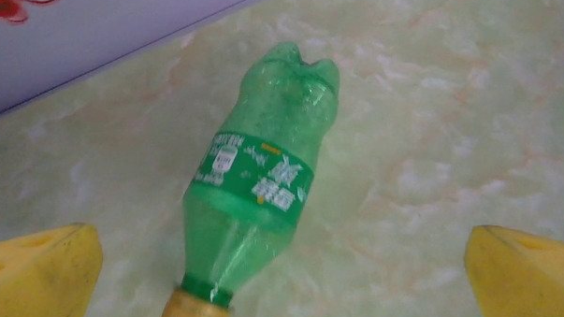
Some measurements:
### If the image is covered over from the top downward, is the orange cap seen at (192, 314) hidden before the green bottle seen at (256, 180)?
no

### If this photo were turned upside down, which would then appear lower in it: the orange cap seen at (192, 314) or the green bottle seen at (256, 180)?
the green bottle

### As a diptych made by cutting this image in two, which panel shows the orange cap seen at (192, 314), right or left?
left

